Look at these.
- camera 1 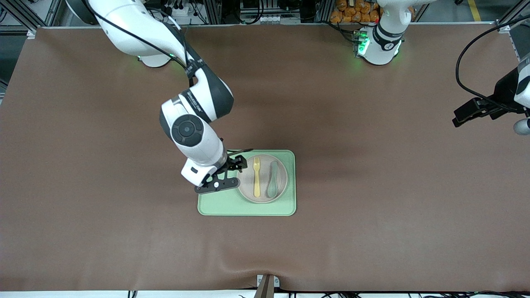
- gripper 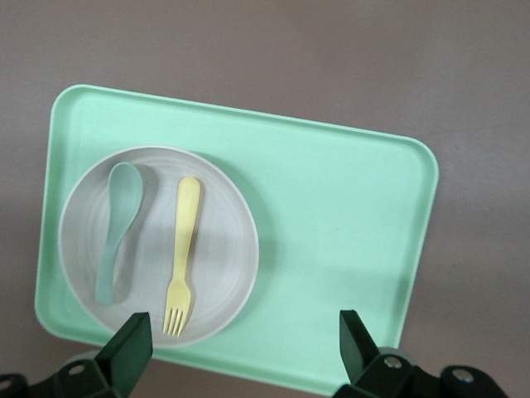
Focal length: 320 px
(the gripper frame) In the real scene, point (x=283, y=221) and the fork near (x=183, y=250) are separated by 4 inches, point to point.
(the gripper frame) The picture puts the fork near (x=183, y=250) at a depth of 13 inches.
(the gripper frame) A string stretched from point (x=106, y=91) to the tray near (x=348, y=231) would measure 11 inches.
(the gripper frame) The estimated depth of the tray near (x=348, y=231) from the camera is 12 inches.
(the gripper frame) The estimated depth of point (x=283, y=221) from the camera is 13 inches.
